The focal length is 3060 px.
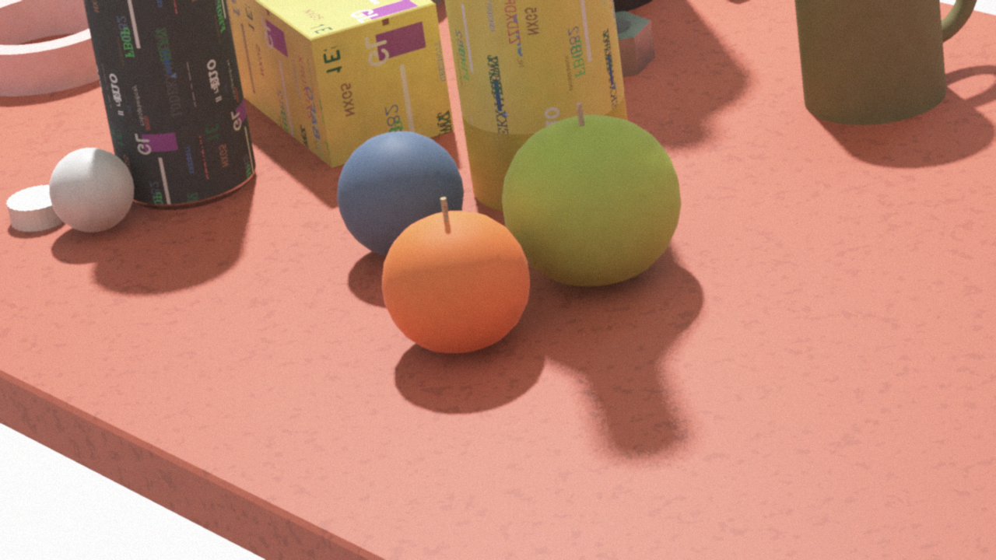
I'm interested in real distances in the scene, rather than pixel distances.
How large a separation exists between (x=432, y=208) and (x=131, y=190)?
0.171 meters

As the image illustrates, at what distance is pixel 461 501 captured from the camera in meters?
1.172

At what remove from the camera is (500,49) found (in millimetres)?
1370

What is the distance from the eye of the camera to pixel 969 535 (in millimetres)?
1101

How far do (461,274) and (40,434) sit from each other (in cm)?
20.6

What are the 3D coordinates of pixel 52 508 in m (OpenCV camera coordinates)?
(-0.370, 0.190, 2.542)

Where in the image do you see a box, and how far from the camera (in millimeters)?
(343, 69), 1465 millimeters

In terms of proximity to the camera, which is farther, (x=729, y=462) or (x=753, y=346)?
(x=753, y=346)

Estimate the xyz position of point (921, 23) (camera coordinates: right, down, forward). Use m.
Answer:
(0.198, -0.120, 1.431)

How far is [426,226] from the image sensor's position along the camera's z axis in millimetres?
1269

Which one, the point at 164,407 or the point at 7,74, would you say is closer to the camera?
the point at 164,407

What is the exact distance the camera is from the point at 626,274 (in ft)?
4.286

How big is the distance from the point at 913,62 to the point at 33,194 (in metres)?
0.424

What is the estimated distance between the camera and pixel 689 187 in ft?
4.617

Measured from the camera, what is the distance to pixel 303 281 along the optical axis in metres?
1.370

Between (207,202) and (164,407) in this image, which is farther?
(207,202)

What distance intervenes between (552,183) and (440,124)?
0.220m

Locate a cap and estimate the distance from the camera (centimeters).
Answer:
(32, 210), 145.5 centimeters

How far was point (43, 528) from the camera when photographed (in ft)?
8.244
